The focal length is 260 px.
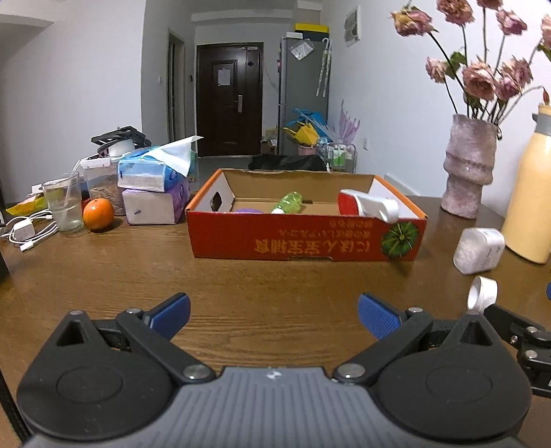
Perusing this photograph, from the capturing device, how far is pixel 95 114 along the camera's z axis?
2.174 m

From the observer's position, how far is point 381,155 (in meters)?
1.581

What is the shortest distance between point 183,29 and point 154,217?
4186 mm

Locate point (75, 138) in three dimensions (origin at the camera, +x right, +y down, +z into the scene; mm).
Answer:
(-2252, -975, 2232)

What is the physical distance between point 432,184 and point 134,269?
3.886 ft

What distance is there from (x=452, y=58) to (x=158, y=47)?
126.37 inches

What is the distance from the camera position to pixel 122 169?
0.409m

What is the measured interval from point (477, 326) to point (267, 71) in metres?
4.872

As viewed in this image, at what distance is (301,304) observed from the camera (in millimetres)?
279

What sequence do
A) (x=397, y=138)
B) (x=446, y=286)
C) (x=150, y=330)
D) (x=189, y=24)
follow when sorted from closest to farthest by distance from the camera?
(x=150, y=330) < (x=446, y=286) < (x=397, y=138) < (x=189, y=24)

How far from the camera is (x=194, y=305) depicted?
0.890ft

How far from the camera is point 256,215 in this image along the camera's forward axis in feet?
1.061

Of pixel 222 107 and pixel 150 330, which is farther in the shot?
pixel 222 107

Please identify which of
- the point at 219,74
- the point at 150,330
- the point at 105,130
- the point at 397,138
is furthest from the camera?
the point at 219,74

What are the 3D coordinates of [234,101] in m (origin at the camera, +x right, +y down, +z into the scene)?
(-0.730, -2.168, 4.301)

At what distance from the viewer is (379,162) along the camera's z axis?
1.620m

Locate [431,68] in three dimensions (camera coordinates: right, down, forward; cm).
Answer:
(36.5, -36.8, 46.2)

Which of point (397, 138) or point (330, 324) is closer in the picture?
point (330, 324)

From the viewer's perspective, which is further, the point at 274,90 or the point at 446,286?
the point at 274,90

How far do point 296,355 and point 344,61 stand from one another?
2601 mm

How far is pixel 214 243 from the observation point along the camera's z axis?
1.130 ft

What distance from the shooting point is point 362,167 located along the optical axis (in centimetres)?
189.7

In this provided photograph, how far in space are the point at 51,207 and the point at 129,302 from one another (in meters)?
0.310
